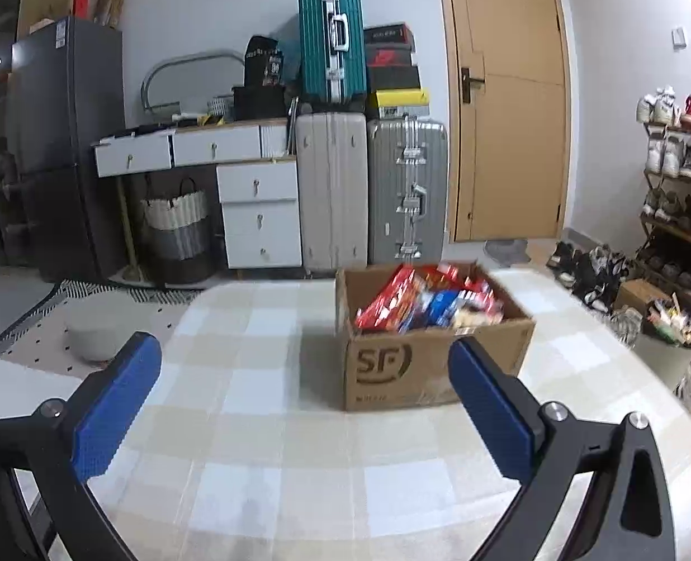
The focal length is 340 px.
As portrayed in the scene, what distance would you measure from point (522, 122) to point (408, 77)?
1024mm

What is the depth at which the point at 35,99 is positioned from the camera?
106.0 cm

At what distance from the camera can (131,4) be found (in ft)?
4.229

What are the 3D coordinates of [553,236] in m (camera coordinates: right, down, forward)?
(1.626, -0.285, 2.323)

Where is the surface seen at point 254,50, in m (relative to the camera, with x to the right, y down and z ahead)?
(-0.390, -1.032, 1.267)

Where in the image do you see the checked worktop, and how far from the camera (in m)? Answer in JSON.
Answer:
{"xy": [258, 444], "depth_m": 0.347}

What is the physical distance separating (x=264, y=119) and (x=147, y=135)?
55.8cm

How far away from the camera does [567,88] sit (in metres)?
1.854

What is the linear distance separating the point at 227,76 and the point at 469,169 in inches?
62.34

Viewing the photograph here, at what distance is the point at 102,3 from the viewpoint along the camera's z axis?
116.9cm

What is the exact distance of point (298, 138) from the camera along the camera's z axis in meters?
1.407

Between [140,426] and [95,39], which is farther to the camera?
[95,39]

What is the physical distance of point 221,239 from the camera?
1.721 metres

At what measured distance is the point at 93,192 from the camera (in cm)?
139.2

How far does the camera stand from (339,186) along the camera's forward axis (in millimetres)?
1517

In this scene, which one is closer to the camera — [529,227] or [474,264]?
[474,264]

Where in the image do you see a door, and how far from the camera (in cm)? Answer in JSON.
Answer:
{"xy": [504, 76], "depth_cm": 180.7}

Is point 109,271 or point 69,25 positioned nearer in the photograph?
point 69,25

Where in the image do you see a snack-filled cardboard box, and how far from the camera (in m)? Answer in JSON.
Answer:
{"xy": [430, 333], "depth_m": 0.367}

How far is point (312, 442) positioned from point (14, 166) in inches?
87.18
